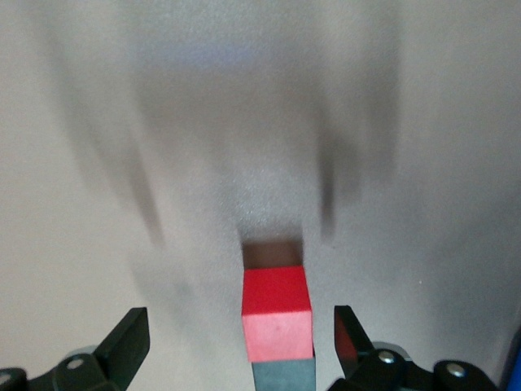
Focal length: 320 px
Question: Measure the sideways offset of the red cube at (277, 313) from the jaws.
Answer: 1.8 centimetres right.

